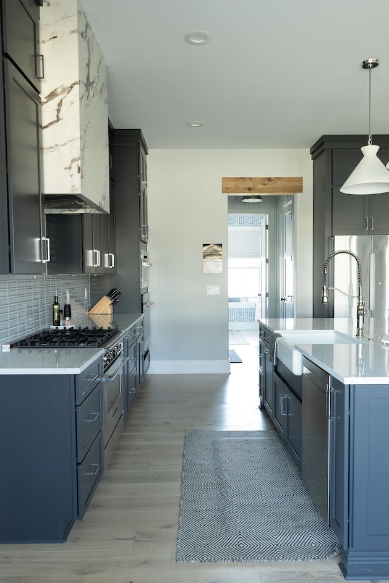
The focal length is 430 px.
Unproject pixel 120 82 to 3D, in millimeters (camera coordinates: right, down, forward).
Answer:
(-631, -1777, 3656)

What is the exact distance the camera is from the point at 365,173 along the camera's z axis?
9.47 feet

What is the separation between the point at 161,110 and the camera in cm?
428

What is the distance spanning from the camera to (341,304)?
16.8ft

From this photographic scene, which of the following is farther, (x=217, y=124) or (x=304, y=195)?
(x=304, y=195)

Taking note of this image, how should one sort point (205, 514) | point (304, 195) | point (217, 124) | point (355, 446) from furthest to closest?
point (304, 195)
point (217, 124)
point (205, 514)
point (355, 446)

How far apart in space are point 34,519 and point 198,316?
381 cm

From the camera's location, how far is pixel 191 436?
3545 mm

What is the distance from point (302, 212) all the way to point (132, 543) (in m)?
4.48

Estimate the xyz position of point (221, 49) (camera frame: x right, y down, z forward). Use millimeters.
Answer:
(197, -1755, 3113)

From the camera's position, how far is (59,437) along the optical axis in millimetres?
2081

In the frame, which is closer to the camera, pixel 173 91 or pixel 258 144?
pixel 173 91

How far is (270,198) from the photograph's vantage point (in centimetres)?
837

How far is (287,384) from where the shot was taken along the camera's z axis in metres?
2.96

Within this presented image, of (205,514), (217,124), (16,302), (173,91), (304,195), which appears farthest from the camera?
(304,195)

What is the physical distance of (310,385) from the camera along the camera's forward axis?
2.31 meters

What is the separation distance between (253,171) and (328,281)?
1.73m

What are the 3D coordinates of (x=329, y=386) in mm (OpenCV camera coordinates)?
(631, 443, 2007)

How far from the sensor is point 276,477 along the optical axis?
2.82 meters

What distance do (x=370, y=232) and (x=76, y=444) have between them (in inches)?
168

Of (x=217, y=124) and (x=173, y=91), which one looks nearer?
(x=173, y=91)

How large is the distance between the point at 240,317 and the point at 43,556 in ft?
26.1

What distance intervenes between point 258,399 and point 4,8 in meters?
3.87
